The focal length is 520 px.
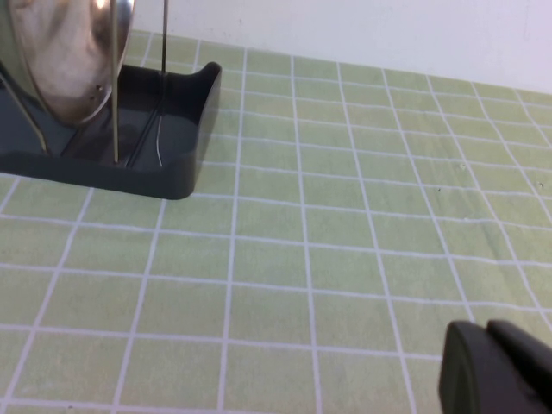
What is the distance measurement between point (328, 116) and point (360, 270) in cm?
19.6

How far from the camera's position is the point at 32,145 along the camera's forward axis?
398 millimetres

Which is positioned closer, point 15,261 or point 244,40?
point 15,261

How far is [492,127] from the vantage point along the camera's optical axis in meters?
0.547

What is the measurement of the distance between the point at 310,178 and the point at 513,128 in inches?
10.29

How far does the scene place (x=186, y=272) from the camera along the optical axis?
0.333 m

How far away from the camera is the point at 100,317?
0.299 meters

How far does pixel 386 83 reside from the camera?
0.578m

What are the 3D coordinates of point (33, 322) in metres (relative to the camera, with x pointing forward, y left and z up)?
(0.290, 0.132, -0.057)

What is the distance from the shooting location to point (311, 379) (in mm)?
294

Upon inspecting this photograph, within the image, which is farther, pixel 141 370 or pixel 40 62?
pixel 40 62

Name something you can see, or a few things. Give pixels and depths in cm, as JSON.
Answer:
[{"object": "lid", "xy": [61, 52], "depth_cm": 36.3}]

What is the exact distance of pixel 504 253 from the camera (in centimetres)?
40.3

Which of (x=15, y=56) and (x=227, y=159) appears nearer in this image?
(x=15, y=56)

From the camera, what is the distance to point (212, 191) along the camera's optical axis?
0.395 meters

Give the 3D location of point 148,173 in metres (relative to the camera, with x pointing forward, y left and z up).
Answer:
(0.367, 0.088, 0.031)

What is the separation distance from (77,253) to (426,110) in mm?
381

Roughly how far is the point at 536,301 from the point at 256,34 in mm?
383
